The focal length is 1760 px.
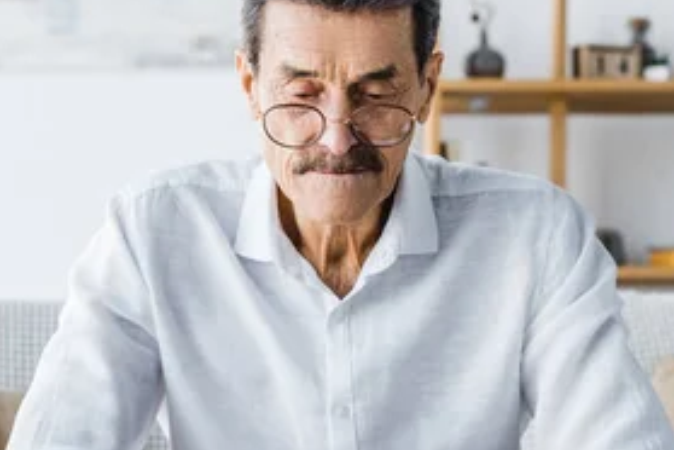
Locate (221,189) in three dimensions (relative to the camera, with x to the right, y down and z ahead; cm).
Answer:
(-14, -4, 207)

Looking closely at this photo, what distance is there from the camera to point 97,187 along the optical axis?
3906 mm

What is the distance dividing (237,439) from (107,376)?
17 cm

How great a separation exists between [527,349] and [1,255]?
2115 mm

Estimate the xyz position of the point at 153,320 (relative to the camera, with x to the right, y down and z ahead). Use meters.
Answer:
(-0.21, 0.11, 1.99)

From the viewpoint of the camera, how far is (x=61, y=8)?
389cm

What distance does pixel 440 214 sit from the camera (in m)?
2.08

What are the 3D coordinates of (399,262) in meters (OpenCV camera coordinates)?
(0.07, 0.04, 2.02)

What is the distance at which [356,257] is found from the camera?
203 cm

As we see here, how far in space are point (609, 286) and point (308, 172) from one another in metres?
0.39

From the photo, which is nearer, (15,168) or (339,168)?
(339,168)

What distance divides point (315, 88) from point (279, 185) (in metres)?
0.15

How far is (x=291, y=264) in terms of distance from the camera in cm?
200

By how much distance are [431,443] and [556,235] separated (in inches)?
11.2

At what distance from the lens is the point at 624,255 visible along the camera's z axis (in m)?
3.92

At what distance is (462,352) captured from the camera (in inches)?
78.8

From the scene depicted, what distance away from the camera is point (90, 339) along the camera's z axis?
6.31ft

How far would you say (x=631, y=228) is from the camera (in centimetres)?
397

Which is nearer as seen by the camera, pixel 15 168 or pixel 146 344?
pixel 146 344

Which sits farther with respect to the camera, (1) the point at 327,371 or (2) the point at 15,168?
(2) the point at 15,168

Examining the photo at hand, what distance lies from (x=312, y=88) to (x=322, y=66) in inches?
1.0
